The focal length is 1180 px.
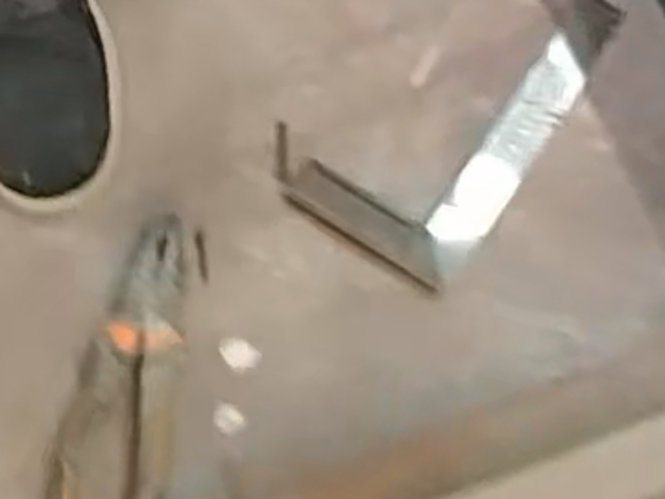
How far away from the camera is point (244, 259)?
2.174 feet

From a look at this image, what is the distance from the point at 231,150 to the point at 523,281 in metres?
0.179

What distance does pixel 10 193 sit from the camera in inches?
25.21

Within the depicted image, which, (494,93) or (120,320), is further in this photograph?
(494,93)

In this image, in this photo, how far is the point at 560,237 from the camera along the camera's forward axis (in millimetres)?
673

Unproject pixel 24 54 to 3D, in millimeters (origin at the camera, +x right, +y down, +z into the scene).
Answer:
(-165, -105, 627)

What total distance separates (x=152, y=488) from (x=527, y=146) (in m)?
0.285

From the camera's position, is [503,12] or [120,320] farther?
[503,12]

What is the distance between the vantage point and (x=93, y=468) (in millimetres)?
602

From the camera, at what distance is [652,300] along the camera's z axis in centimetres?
66.4

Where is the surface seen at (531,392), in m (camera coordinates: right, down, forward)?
(0.102, 0.074, 0.625)

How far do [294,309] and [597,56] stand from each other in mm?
232

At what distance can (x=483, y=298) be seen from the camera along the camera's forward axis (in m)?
0.651

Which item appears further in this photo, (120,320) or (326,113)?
(326,113)

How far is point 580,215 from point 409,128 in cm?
10.7

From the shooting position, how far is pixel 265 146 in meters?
0.682

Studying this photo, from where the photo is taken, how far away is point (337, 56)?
0.698 m

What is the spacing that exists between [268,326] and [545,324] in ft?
0.488

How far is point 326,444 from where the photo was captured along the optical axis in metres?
0.617

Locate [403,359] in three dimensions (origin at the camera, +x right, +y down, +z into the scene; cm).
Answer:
(3.8, 5.9, 63.6)

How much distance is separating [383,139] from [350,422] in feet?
0.544
